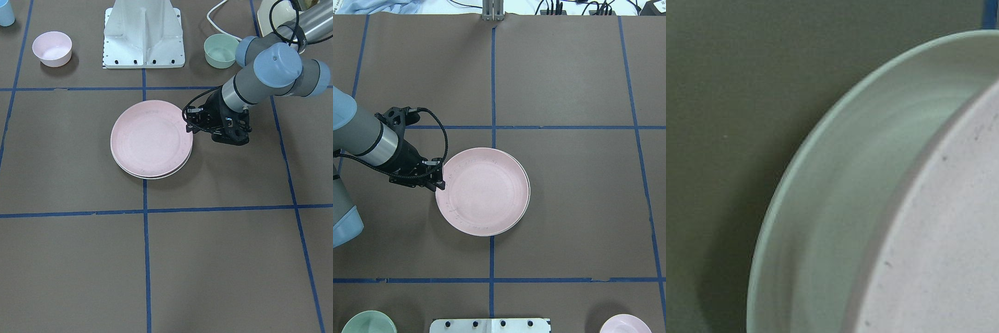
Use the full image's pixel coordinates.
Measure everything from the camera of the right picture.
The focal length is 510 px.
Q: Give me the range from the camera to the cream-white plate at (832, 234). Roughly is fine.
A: Its depth is about 0.22 metres.
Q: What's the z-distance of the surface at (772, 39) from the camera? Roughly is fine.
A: It's roughly 0.20 metres from the lens.
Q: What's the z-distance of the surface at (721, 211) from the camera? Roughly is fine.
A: 0.21 metres from the camera.
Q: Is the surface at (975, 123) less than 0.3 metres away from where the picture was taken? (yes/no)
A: Yes.
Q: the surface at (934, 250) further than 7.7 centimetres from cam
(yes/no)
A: Yes.
